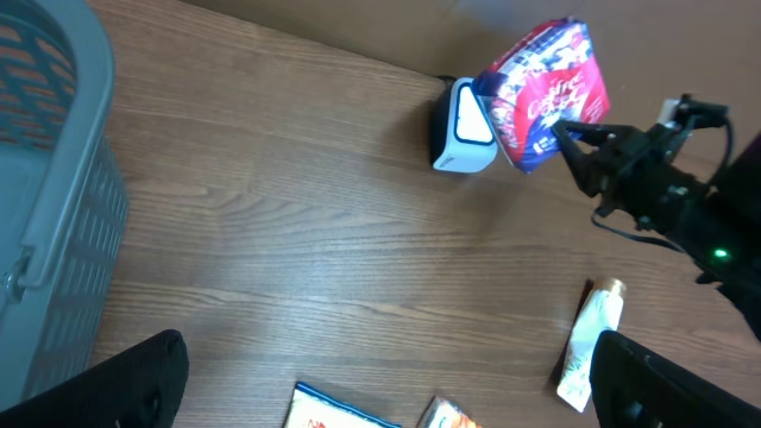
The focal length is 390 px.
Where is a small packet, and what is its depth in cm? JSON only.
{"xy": [540, 87], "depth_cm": 42.5}
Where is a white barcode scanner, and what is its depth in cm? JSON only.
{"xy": [464, 143], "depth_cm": 55.7}
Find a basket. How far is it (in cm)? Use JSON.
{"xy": [62, 184], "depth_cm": 20.1}
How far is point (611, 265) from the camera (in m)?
0.71
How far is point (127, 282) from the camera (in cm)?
42.8
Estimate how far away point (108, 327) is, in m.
0.41
